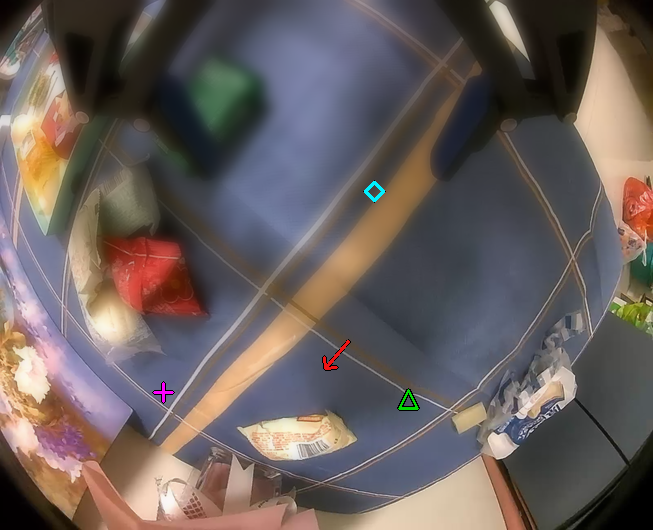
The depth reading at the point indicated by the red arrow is 191 mm.
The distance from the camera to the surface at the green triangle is 203 mm.
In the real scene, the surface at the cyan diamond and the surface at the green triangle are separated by 193 mm, point to point.
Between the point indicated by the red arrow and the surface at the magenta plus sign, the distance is 194 mm.
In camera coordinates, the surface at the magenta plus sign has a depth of 204 mm.
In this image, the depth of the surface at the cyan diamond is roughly 158 mm.
